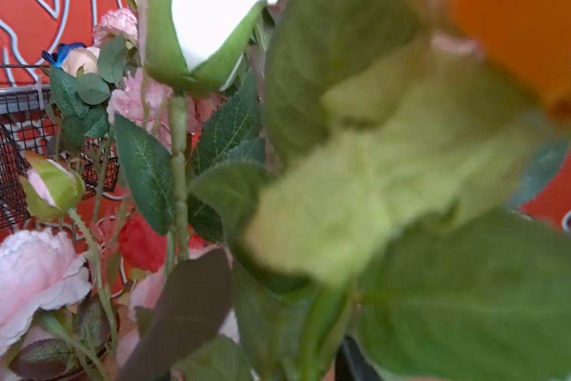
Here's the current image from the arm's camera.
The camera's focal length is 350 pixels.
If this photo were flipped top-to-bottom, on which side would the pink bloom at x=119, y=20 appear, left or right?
left
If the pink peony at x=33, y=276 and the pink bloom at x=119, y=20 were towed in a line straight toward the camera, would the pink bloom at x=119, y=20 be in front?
no
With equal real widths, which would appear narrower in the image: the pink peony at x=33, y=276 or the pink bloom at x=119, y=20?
the pink bloom
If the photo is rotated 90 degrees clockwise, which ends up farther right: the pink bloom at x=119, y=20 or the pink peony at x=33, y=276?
the pink bloom
